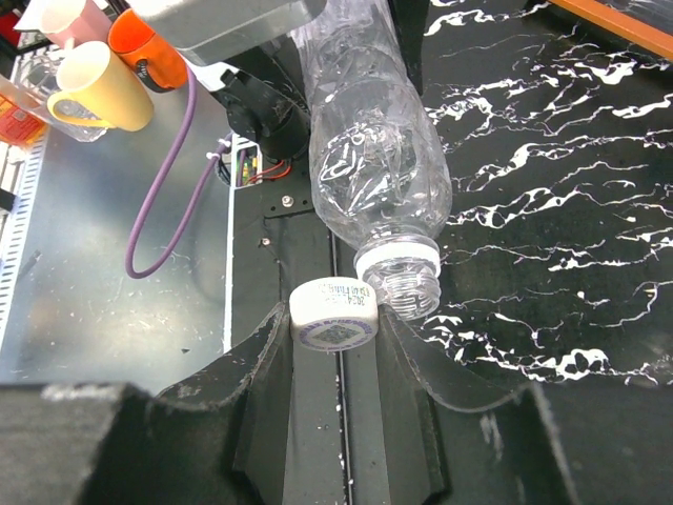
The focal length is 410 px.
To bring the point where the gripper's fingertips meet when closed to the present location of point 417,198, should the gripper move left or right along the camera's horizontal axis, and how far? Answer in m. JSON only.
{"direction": "right", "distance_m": 0.034}

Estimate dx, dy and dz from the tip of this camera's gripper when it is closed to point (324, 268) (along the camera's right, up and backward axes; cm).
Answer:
(-1.6, 0.6, -31.0)

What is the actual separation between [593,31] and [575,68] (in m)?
0.055

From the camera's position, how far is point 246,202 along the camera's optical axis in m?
0.513

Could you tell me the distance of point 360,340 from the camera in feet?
0.463

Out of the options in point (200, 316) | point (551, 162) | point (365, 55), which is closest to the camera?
point (365, 55)

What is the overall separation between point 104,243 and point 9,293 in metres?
0.161

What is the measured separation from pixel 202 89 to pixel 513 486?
0.659 m

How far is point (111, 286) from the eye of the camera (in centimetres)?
52.7

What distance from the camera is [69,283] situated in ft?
1.801

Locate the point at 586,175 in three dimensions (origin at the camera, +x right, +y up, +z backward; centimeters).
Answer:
(25.1, 8.4, -41.7)

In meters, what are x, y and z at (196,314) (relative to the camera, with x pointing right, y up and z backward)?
(-0.169, -0.067, -0.481)

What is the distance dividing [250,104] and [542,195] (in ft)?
1.015

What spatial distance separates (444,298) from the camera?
1.361ft

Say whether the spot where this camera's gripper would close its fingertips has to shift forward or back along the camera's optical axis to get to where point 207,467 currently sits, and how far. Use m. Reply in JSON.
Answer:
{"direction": "back", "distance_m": 0.092}

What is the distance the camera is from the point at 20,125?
0.638 metres

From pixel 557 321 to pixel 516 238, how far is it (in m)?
0.089

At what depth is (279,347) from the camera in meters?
0.109

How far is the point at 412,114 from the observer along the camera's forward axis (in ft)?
0.596

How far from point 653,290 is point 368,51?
0.344 metres

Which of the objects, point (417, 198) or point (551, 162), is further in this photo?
point (551, 162)

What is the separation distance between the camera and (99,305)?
0.523m

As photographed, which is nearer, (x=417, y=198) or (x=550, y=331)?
(x=417, y=198)

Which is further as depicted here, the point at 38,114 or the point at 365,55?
the point at 38,114

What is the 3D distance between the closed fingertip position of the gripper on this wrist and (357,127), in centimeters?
7.7

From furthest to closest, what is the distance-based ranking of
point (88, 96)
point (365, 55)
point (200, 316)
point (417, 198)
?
point (88, 96) → point (200, 316) → point (365, 55) → point (417, 198)

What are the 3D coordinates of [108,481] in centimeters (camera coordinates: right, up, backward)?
(-2.1, -2.0, -3.7)
